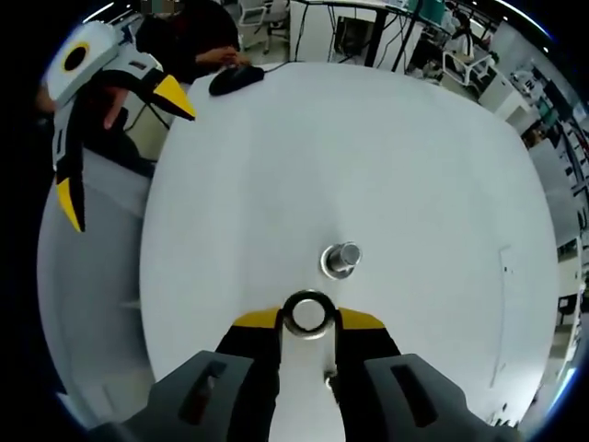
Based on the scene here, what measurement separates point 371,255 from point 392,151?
0.16m

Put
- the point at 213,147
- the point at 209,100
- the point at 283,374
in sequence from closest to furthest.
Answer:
the point at 283,374
the point at 213,147
the point at 209,100

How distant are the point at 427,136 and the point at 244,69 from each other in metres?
0.36

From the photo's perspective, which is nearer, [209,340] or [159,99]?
[159,99]

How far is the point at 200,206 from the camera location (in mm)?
219

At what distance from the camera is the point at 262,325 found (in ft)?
0.27

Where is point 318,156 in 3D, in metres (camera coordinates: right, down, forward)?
(0.023, -0.089, 0.242)

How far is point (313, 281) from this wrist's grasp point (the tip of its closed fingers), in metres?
0.07

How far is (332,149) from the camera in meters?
0.25

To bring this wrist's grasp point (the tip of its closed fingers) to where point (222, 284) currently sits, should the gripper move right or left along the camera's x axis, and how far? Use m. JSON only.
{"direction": "left", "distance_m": 0.090}

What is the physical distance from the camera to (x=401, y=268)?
0.664ft

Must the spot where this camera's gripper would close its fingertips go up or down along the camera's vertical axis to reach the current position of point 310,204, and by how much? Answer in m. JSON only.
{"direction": "up", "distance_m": 0.085}

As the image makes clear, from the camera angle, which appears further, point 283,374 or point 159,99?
point 283,374

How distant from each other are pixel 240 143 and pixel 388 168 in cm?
20.8

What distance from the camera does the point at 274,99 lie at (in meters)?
0.28

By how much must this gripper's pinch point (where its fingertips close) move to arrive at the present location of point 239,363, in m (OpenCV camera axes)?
(-0.026, -0.013, -0.072)

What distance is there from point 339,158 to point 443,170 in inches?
7.04

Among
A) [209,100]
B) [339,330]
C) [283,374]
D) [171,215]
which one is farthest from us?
[209,100]

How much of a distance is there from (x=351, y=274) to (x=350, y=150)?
0.16 m

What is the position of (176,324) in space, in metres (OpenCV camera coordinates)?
(-0.150, 0.120, 0.177)

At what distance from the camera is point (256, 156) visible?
24.1 cm

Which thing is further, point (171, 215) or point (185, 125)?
point (185, 125)

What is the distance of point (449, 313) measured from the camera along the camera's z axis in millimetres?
184

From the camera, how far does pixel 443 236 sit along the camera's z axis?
0.21m

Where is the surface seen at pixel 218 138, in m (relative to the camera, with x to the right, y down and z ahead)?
(-0.122, -0.127, 0.250)

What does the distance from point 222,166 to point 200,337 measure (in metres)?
0.22

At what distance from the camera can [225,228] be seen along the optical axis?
21.2 cm
